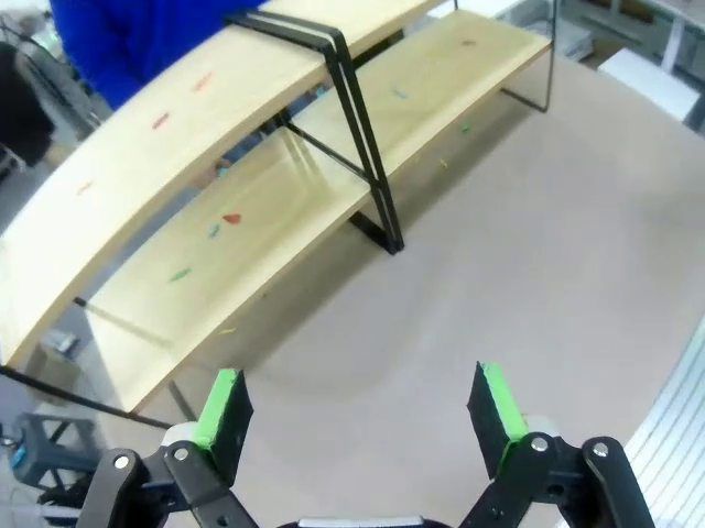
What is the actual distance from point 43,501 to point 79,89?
109.03 inches

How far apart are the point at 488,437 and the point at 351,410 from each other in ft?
1.372

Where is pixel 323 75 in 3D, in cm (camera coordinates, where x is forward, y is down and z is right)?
(31.4, -16.7, -2.6)

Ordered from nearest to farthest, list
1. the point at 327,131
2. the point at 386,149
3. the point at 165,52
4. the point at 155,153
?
the point at 155,153 < the point at 386,149 < the point at 327,131 < the point at 165,52

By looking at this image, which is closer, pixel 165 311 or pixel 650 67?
pixel 165 311

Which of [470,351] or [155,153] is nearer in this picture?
[155,153]

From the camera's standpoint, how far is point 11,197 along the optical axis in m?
2.621

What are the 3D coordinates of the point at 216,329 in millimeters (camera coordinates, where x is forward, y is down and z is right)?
(425, 66, -152)

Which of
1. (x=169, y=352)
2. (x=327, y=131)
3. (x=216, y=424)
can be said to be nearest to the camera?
(x=216, y=424)

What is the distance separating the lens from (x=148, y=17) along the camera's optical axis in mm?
539

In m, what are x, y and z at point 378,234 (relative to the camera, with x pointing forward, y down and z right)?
(0.616, -0.055, 0.039)

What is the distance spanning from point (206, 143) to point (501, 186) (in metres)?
0.474

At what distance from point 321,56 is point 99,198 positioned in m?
0.230

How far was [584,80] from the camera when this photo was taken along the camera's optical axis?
2.194ft

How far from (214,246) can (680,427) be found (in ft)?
2.197

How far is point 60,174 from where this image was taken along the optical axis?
348 mm

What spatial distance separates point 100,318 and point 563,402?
2.050ft

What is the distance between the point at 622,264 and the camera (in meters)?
0.497

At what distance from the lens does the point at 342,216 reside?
455 mm

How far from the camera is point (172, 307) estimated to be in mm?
453

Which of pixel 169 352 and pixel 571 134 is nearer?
pixel 169 352

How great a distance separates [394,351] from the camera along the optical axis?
52.9cm

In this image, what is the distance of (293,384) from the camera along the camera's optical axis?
540mm
